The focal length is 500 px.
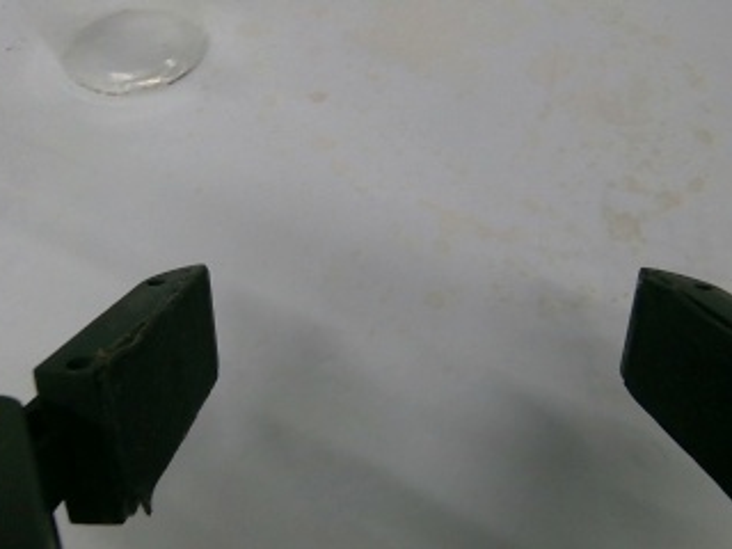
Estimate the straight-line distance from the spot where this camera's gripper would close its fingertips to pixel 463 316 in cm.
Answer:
2.1

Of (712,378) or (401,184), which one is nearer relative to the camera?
(712,378)

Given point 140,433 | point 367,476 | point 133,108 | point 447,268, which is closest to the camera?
point 140,433

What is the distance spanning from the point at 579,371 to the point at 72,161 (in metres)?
0.155

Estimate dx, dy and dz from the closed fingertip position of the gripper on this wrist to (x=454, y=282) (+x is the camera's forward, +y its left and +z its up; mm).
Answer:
(20, -12, 4)

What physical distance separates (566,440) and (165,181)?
12.8 centimetres

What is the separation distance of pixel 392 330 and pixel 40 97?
0.139m

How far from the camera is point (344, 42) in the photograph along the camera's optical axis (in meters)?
0.178

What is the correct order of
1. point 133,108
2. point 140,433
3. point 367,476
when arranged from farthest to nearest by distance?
point 133,108 > point 367,476 > point 140,433

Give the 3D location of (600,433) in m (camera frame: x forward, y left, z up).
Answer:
(0.113, -0.054, -0.037)

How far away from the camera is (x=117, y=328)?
0.230ft

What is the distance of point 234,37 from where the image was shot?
0.179m

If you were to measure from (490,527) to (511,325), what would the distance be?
0.047 meters

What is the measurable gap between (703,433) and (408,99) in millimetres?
129

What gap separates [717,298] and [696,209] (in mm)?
86

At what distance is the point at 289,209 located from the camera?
0.143m

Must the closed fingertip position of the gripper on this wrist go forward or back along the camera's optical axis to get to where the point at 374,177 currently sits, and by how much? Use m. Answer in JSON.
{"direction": "forward", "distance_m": 0.036}

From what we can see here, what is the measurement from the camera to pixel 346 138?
15.6 centimetres

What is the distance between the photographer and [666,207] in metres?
0.144

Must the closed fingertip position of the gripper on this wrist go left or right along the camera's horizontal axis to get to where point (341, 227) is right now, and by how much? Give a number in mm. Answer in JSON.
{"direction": "left", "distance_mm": 18}

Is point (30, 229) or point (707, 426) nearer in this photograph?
point (707, 426)

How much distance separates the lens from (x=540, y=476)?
0.356ft

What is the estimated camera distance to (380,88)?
0.167 m

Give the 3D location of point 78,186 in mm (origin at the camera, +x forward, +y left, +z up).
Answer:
(146, 83, 26)

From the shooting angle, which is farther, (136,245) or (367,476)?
(136,245)

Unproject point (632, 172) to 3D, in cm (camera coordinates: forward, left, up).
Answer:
(15.1, -8.2, 3.1)

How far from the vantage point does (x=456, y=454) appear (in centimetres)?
11.1
